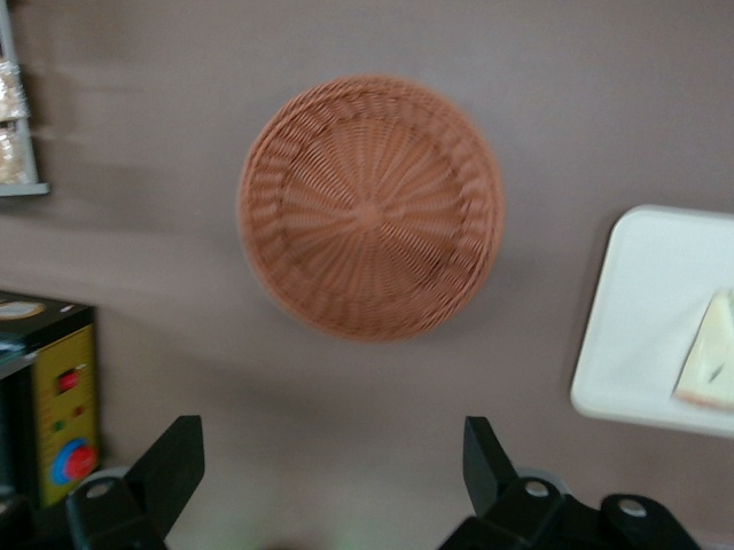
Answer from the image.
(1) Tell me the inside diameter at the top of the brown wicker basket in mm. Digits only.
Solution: 275
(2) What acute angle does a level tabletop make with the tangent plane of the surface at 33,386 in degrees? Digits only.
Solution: 85
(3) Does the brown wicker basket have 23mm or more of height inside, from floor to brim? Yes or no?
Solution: Yes.
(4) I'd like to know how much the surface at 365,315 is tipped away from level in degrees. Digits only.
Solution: 51
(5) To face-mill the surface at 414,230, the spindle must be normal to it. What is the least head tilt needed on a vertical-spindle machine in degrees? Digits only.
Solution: 1
